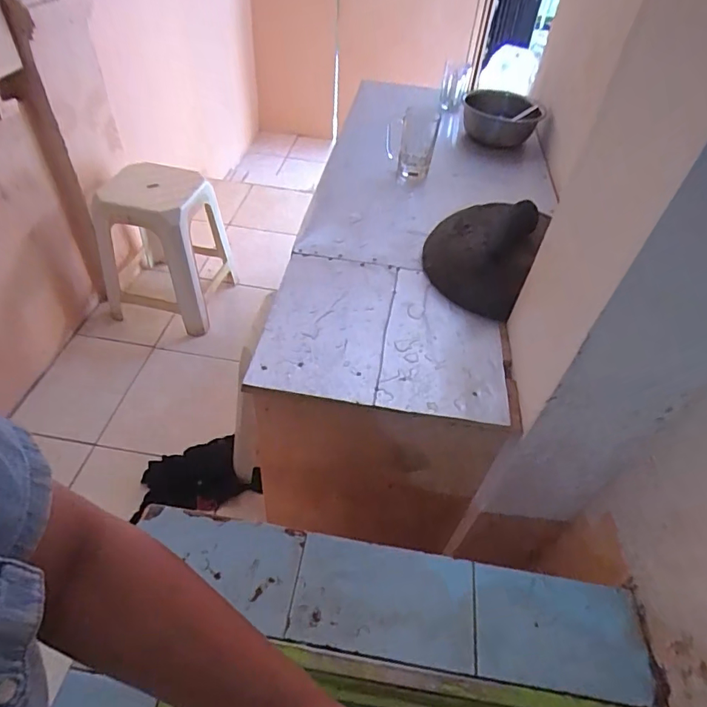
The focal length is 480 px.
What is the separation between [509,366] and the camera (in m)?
0.67

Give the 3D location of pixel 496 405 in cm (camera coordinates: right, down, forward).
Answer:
(18.1, 6.6, 60.9)

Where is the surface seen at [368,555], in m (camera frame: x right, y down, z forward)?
(0.018, 0.236, 0.560)

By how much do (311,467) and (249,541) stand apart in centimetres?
19.7

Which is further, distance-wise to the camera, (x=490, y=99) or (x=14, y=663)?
(x=490, y=99)

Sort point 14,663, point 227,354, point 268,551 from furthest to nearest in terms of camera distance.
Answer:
point 227,354, point 268,551, point 14,663

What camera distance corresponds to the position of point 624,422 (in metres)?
0.54

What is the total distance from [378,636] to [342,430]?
260 mm

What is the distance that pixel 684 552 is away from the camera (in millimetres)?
491

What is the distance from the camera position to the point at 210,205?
1.71 metres

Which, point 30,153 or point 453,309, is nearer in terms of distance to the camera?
point 453,309

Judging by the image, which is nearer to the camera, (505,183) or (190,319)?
(505,183)

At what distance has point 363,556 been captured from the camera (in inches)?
22.01

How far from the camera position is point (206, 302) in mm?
1636

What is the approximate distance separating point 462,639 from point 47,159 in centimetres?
154.6

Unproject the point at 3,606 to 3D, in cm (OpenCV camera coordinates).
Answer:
(-15.6, 11.3, 21.5)

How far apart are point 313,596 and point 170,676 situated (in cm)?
23.4

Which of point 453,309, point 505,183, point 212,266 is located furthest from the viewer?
point 212,266

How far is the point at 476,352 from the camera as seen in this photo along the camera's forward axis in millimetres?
677

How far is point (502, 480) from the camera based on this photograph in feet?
2.17

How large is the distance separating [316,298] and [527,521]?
0.49 metres

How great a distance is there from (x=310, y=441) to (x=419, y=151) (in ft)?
2.31

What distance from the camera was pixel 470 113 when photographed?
3.910 feet
